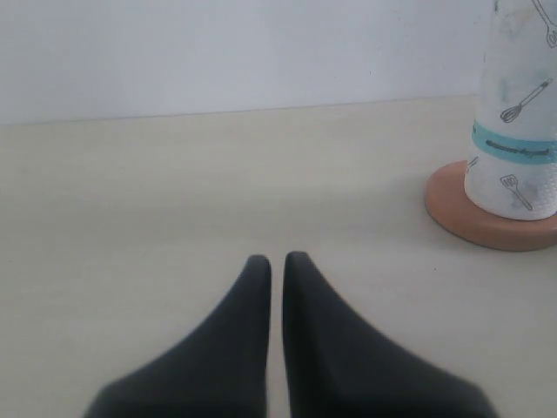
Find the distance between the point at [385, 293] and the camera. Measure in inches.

13.6 in.

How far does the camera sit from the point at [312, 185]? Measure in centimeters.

48.8 cm.

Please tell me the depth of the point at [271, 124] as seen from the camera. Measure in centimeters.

63.3 cm.

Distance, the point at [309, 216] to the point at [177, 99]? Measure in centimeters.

34.6 cm.

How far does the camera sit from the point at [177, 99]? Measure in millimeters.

674 mm.

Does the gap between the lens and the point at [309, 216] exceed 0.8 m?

No.

